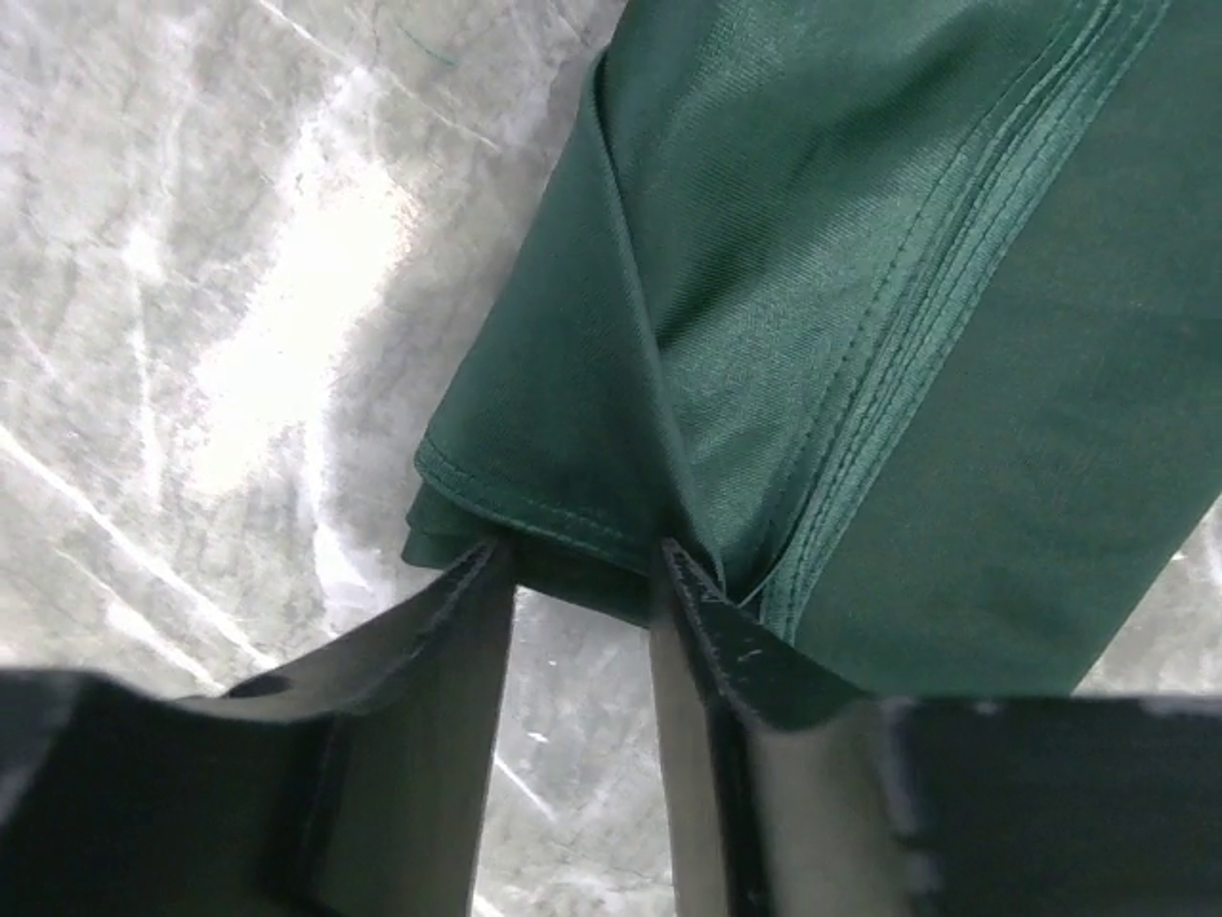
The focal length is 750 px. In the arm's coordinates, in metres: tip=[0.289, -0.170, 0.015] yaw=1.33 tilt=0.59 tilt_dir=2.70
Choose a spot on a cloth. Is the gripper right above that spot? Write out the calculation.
Cloth: at (854, 319)
Where the gripper would land: (578, 552)
Error right in the image: about 0.053 m
Error up in the image: about 0.046 m
Image right, in the arm's axes = (cos(yaw), sin(yaw)) = (cos(1.33), sin(1.33)) = (0.238, 0.971)
Image up, in the arm's axes = (-sin(yaw), cos(yaw)) = (-0.971, 0.238)
Move = error right * image right + error up * image up = 0.053 * (0.238, 0.971) + 0.046 * (-0.971, 0.238) = (-0.032, 0.062) m
Target = tip + move = (0.289, -0.170) + (-0.032, 0.062) = (0.257, -0.108) m
Distance to move = sqrt((-0.032)^2 + 0.062^2) = 0.070 m
Lined up (within 0.02 m)? 0.070 >= 0.02, so no
